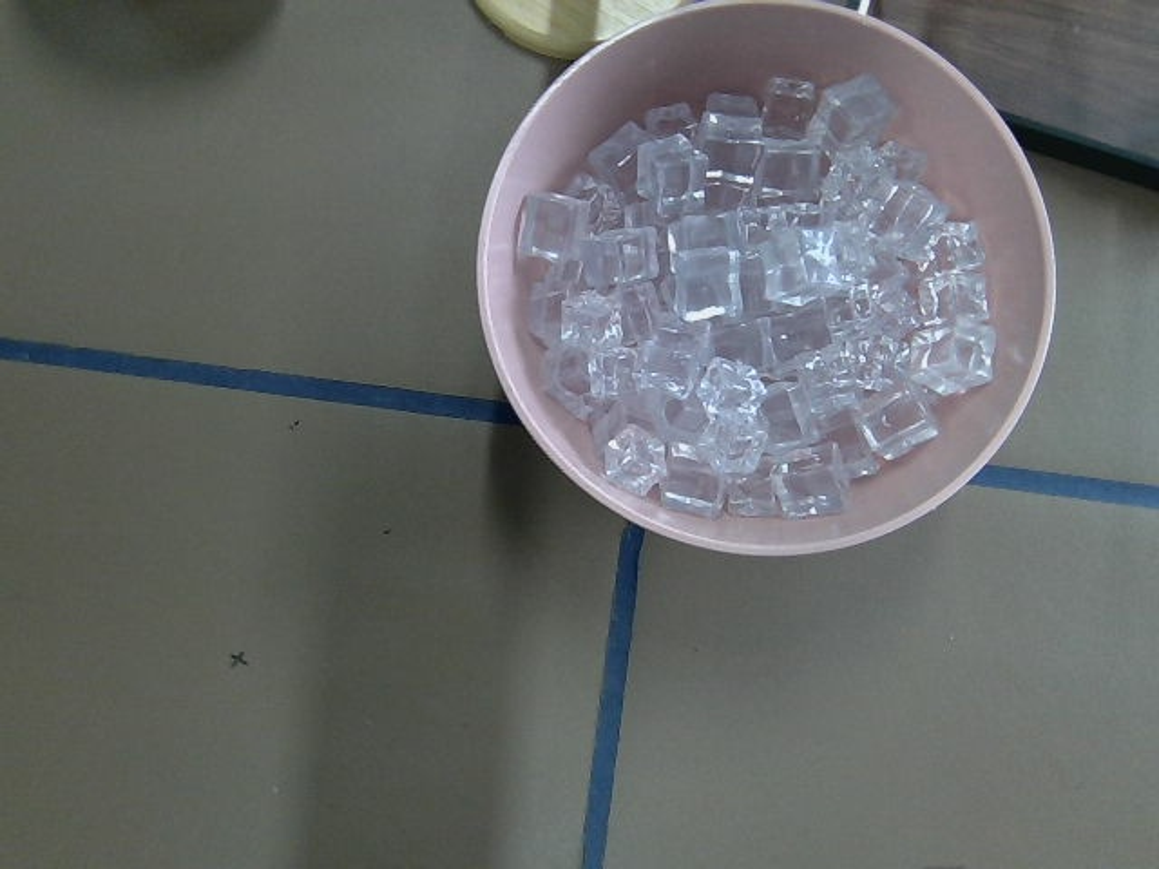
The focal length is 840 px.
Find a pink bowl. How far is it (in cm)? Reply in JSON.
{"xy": [698, 49], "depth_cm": 31.8}
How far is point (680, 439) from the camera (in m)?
0.32
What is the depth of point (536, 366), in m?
0.32
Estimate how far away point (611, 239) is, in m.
0.33
